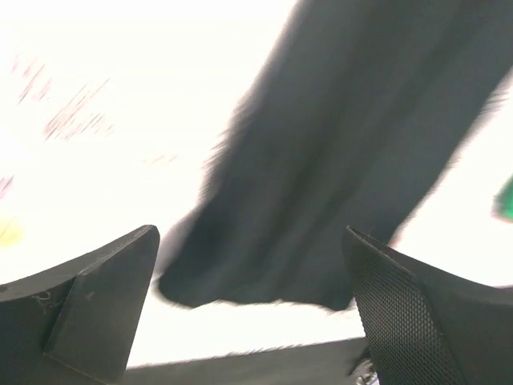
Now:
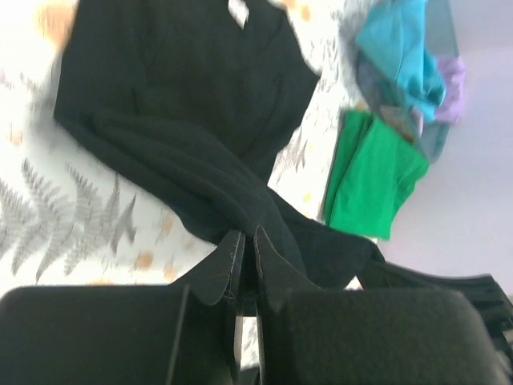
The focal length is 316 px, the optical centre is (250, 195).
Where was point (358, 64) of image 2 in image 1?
out of view
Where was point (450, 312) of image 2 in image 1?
on the gripper
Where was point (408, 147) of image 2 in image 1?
out of view
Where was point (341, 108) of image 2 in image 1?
out of view
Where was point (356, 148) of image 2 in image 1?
out of view
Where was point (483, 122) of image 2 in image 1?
out of view
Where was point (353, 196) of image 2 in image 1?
out of view
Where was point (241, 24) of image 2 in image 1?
out of view
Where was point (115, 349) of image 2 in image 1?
on the gripper
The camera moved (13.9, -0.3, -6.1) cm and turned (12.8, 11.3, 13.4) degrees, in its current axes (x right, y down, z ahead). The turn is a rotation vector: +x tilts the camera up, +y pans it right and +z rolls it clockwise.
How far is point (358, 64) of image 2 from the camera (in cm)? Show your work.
Same point in image 1: out of view, so can't triangulate
Depth by eye ≈ 54.7 cm
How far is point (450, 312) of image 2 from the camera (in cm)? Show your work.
Same point in image 1: it moves with the camera, so can't triangulate
Depth by eye ≈ 3.2 cm
